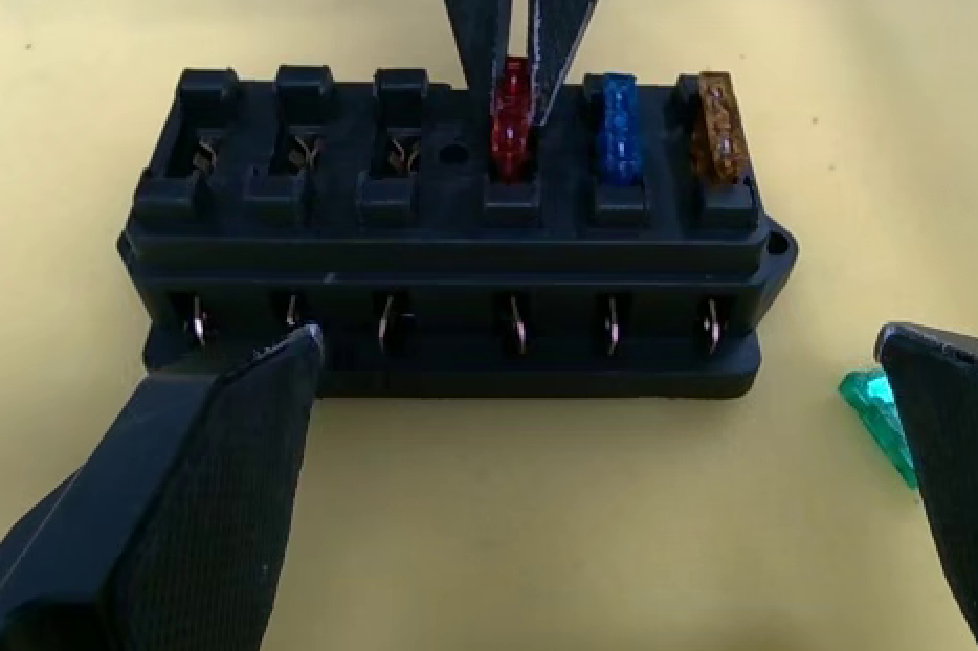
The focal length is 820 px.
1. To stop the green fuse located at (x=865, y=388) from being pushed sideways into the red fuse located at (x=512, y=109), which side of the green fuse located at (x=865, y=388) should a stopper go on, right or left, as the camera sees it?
left
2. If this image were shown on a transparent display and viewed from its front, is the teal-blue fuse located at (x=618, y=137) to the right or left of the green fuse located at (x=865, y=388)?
left
